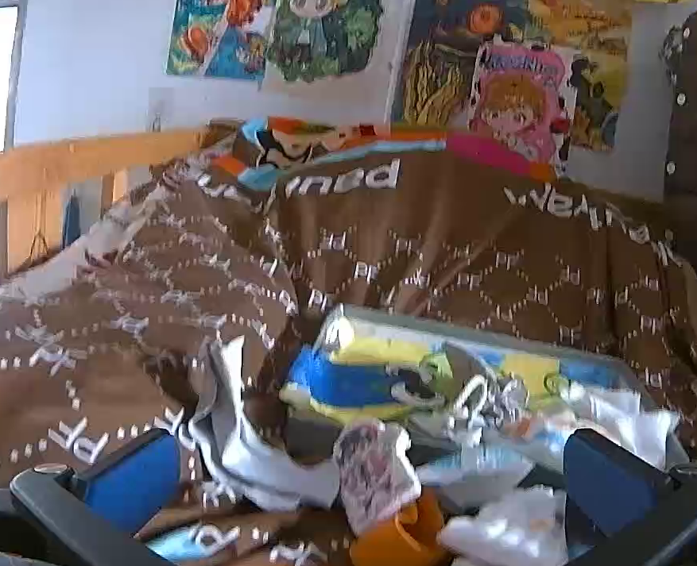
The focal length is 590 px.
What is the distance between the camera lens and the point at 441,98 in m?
1.323

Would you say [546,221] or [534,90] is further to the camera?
[534,90]

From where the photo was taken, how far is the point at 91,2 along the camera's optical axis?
1.350 metres

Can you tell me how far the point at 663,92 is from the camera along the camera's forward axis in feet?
4.107

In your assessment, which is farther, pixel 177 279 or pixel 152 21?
pixel 152 21

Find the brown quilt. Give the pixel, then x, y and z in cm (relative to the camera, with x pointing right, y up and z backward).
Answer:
[87, 317], at (-22.3, -2.8, -47.3)

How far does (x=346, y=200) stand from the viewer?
2.938 ft

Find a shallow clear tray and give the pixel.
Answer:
[627, 371]

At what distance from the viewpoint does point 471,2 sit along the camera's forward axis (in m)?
1.259

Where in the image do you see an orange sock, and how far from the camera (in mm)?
[401,547], 319 mm

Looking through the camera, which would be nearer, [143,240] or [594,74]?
[143,240]

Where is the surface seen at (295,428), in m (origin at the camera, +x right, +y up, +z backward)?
(-0.043, -0.116, -0.467)

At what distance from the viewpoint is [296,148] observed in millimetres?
1205

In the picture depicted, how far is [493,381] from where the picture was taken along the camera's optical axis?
0.501 meters

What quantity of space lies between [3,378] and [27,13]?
1493mm

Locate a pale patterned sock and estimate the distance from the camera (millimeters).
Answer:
(377, 471), 383 millimeters

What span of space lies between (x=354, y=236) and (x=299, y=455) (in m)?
0.418

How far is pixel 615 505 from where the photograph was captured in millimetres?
102

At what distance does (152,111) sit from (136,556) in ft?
4.897

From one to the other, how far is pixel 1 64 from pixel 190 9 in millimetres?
621

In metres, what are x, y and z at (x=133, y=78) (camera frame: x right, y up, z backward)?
(-0.554, 0.522, -1.392)
